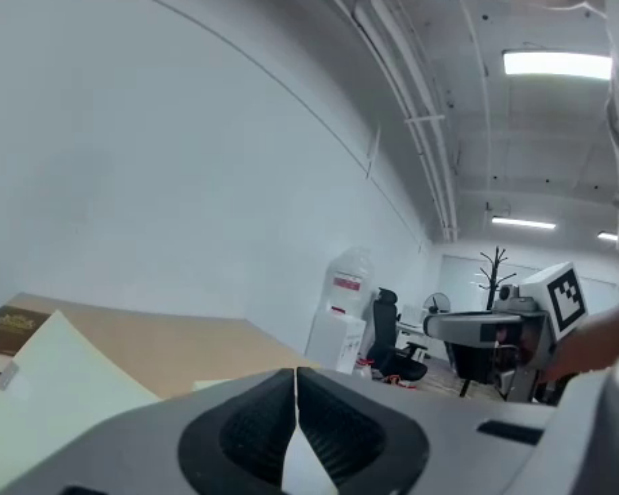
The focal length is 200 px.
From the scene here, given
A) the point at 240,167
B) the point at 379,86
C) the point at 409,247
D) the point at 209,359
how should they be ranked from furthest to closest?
the point at 409,247 > the point at 379,86 > the point at 240,167 > the point at 209,359

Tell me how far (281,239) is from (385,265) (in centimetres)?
161.4

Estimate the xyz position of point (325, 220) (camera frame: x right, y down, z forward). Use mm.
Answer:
(117, -194, 1456)

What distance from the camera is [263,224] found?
1061mm

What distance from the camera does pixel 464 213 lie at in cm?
417.9

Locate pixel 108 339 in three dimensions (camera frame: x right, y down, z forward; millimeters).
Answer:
(-545, 244, 368)

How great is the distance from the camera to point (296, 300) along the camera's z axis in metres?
1.294

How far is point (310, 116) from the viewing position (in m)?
1.264

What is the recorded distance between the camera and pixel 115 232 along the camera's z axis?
556 mm

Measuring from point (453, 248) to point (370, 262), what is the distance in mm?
3980

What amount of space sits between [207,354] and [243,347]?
6.21 inches

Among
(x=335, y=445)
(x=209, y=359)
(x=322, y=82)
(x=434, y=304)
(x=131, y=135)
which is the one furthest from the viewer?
(x=434, y=304)

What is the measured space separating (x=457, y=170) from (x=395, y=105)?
5.093 feet

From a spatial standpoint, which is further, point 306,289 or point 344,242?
point 344,242

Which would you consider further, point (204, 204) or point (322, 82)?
point (322, 82)

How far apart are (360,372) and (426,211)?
354.7cm

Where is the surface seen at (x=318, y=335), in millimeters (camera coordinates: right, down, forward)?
(76, 636, 1396)

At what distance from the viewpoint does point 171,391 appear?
1.009ft

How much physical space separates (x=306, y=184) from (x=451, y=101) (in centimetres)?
268.9

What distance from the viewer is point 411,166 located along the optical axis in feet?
9.683

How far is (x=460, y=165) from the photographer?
3.147 m

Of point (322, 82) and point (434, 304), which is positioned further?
point (434, 304)

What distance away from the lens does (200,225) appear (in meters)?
0.810
